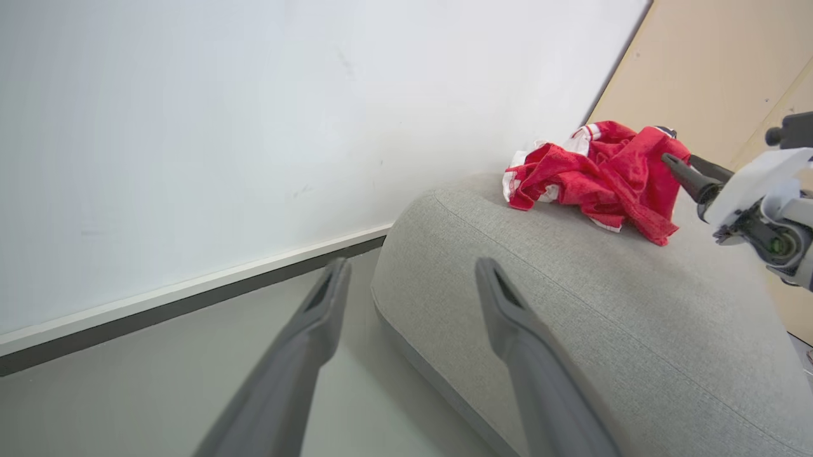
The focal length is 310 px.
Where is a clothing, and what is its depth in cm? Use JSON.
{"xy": [597, 172], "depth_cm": 41.6}
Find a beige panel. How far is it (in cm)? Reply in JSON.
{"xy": [711, 63], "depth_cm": 116.1}
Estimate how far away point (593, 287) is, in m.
0.35
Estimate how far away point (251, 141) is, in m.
0.46
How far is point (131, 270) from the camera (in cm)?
44.4
